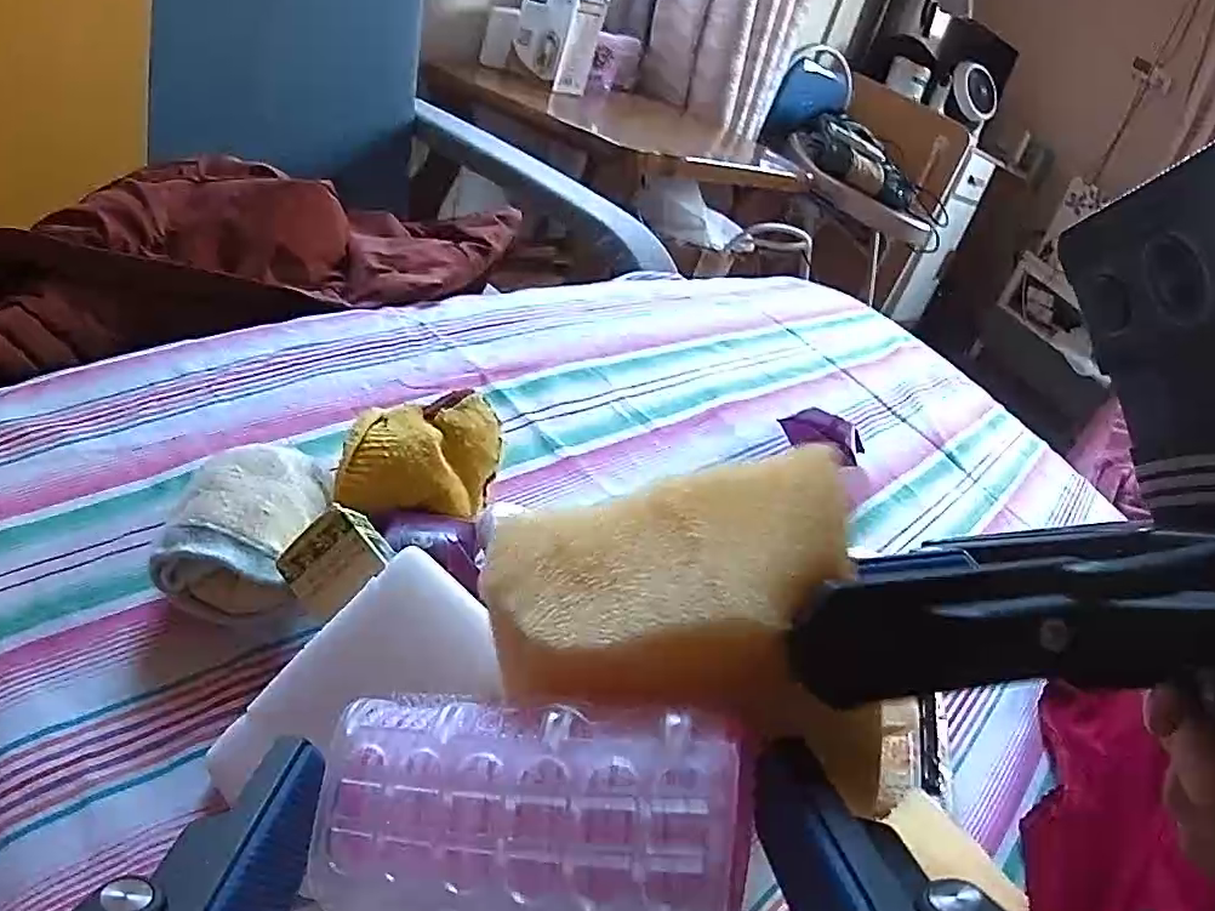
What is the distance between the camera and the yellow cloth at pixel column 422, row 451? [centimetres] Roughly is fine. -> 29 cm.
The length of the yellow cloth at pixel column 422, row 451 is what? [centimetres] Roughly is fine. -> 7 cm.
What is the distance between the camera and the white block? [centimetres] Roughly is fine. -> 21 cm.
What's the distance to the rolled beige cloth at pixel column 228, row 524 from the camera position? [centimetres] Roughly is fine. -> 24 cm.
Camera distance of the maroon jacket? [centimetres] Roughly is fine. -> 40 cm.
